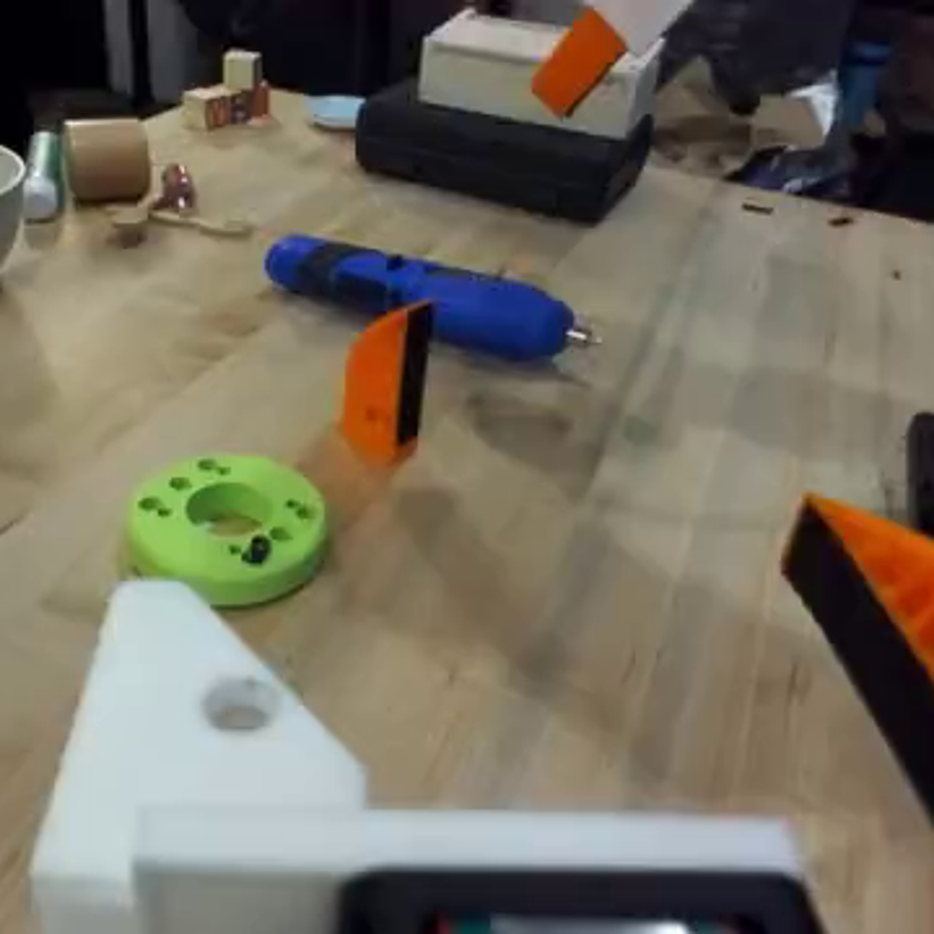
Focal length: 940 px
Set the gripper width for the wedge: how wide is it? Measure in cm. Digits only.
4.1
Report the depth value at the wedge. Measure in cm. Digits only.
47.2
